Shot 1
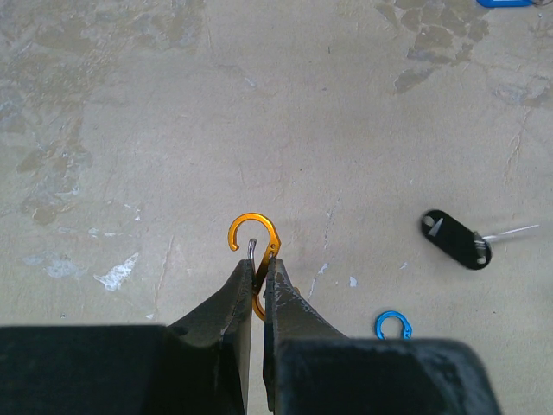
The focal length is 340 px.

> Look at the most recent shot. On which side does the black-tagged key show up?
right
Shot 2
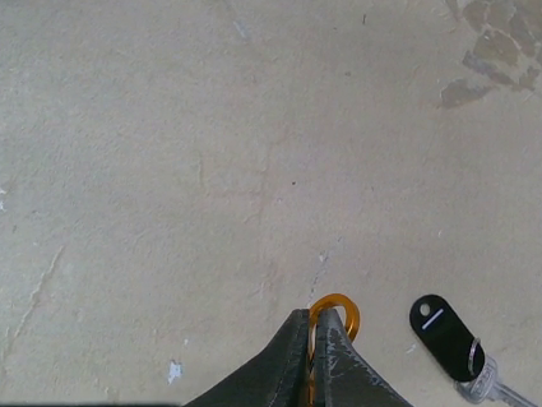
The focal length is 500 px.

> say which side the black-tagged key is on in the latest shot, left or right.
right
